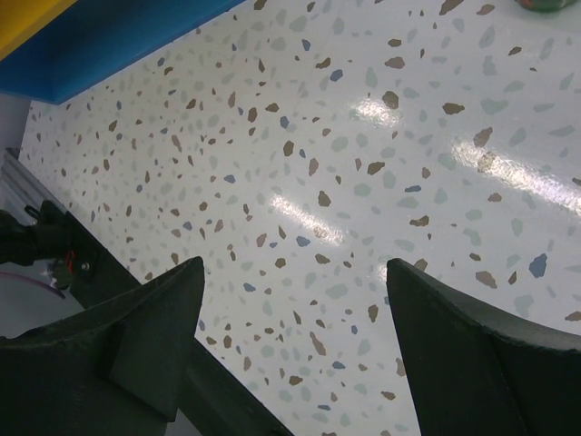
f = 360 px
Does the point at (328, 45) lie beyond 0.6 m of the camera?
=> no
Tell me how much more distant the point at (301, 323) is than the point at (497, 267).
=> about 0.105 m
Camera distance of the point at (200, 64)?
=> about 0.497 m
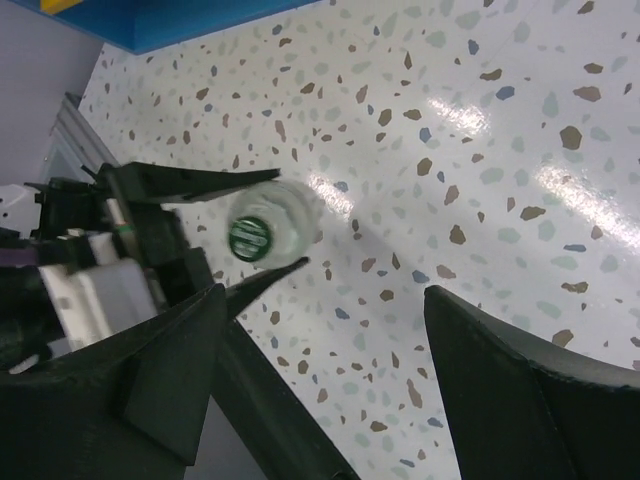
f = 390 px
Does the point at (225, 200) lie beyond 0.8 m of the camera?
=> no
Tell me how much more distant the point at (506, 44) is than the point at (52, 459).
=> about 0.302 m
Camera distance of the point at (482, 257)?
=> about 0.376 m
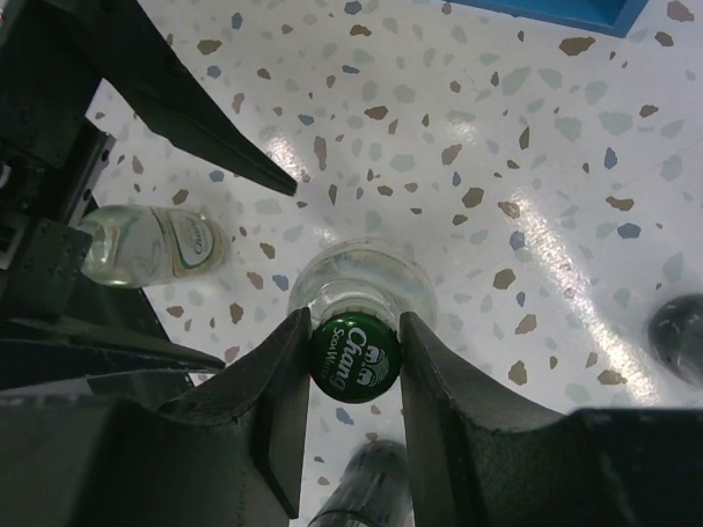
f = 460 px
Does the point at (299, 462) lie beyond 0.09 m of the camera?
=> no
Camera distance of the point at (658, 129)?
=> about 0.332 m
